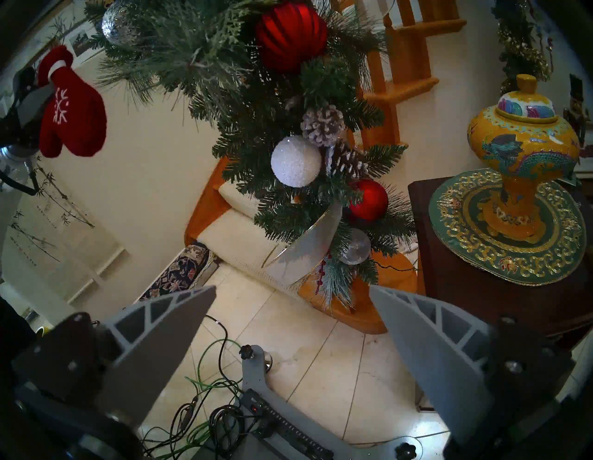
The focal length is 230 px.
nearer to lens (pixel (x=211, y=231) / pixel (x=303, y=356)):
Pixel (x=303, y=356)
camera-to-pixel (x=378, y=317) distance:
79 centimetres
farthest of pixel (x=337, y=250) and pixel (x=351, y=264):
Pixel (x=351, y=264)
measured depth of pixel (x=200, y=81):
19 centimetres
pixel (x=383, y=89) camera distance:
74 centimetres
est. distance pixel (x=303, y=356) to pixel (x=383, y=89):
109 centimetres
